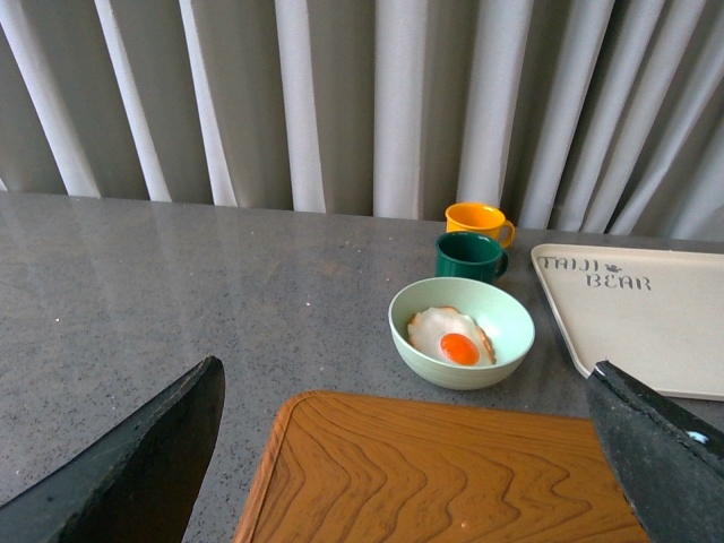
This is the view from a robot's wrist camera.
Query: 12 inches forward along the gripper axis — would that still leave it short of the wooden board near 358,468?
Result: No.
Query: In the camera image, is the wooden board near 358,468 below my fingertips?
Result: Yes.
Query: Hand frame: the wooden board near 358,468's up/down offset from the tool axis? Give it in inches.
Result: Down 8.2 inches.
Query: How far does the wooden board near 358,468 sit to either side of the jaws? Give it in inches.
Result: Left 0.4 inches.
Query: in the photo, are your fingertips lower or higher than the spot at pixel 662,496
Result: Higher.
